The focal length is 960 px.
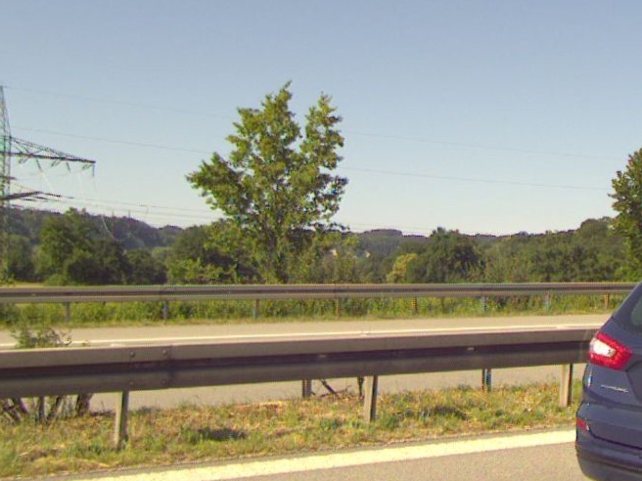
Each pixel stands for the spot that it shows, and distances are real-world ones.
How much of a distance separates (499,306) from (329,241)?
4.60 metres

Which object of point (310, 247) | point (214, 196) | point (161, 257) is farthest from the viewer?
point (161, 257)

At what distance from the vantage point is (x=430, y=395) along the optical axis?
8.18 m

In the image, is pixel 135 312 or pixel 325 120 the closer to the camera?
pixel 135 312

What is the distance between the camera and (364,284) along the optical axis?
2230 cm

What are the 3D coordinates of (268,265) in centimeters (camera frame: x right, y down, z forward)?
(-136, 64, 2590)

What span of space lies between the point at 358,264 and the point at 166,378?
18.5 metres

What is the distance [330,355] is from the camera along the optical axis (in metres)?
7.22

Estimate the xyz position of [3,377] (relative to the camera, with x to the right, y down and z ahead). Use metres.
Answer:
(-1.98, 0.83, 6.25)

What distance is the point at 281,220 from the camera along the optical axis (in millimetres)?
27445

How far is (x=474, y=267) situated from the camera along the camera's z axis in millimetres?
28116

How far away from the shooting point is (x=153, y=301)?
22729 millimetres

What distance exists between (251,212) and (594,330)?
915 inches

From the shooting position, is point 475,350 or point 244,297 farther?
point 244,297

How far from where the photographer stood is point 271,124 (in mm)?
27944

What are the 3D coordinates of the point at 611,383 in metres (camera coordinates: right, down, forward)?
(1.42, 0.67, 4.61)

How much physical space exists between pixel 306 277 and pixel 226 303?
9.66 ft

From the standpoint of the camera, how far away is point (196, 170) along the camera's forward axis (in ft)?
91.3

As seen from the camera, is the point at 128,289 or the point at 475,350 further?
the point at 128,289

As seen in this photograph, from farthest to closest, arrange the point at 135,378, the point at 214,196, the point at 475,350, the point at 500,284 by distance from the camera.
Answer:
the point at 214,196, the point at 500,284, the point at 475,350, the point at 135,378

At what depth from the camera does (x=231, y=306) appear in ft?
77.6

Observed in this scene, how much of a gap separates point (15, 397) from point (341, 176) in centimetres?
2210

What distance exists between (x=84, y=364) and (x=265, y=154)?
838 inches
